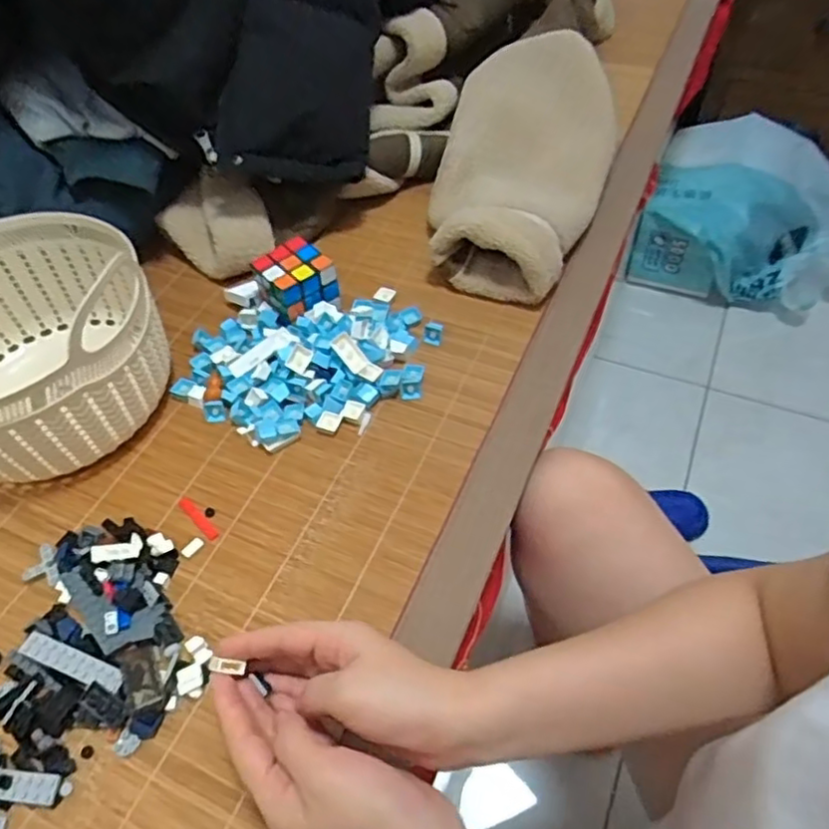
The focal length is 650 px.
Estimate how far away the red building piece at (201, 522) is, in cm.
51.7
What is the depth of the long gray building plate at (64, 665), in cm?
44.4
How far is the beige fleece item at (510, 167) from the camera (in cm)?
72.2
